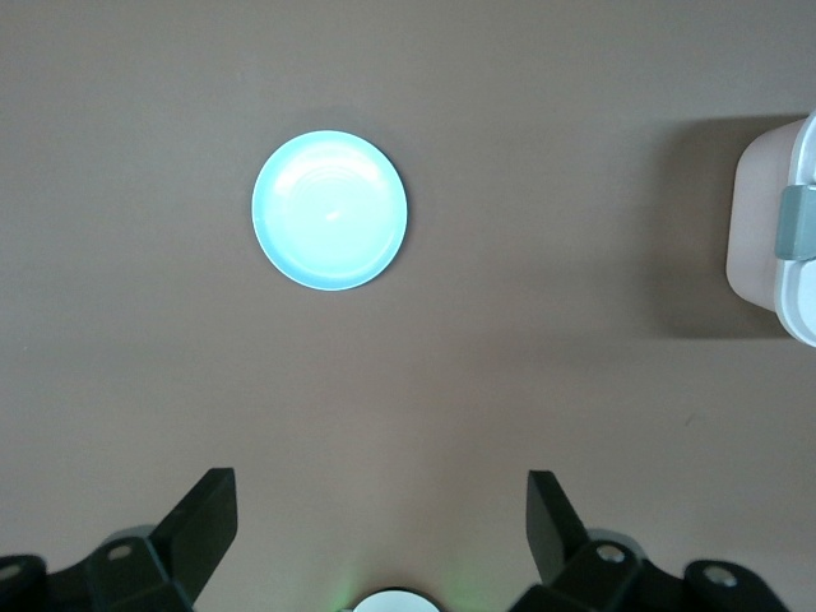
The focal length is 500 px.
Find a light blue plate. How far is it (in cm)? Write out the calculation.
Position in the image: (329, 207)
Edges: (329, 131), (329, 290)
Size in the image = 290 - 131 = 159 px
Physical size ≈ 18.5 cm
Distance = focal length * physical size / size in the image = 500 * 18.5 / 159 = 58.2 cm
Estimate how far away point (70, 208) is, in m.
0.617
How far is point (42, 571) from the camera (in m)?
0.102
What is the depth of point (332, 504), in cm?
68.4
